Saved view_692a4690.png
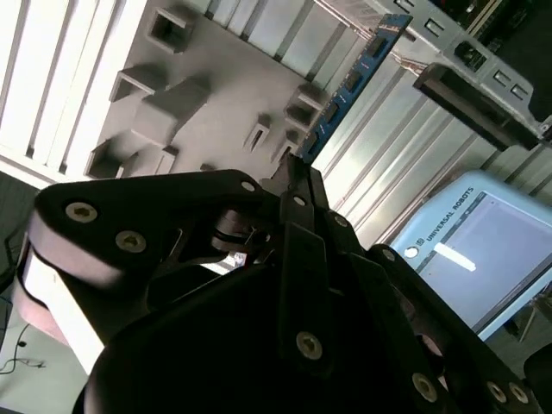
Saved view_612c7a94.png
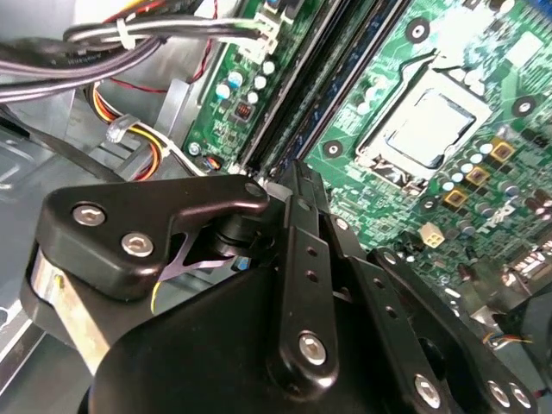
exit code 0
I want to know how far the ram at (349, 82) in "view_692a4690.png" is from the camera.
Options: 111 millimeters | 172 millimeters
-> 172 millimeters
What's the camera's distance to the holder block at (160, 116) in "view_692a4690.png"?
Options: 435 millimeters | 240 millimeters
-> 240 millimeters
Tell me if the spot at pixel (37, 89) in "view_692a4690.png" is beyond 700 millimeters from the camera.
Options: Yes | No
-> No
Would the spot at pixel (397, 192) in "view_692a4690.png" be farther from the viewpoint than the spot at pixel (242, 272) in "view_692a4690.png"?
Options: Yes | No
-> Yes
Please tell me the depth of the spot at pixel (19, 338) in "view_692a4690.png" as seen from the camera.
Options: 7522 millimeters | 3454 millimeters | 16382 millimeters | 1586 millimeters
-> 1586 millimeters
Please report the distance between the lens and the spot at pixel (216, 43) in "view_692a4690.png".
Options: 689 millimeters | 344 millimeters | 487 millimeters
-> 344 millimeters
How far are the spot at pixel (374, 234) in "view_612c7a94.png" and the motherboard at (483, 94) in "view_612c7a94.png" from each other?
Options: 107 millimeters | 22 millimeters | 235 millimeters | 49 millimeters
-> 107 millimeters
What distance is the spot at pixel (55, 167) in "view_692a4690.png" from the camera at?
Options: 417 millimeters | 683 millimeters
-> 417 millimeters
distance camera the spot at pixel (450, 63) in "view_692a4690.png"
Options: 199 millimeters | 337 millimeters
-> 199 millimeters
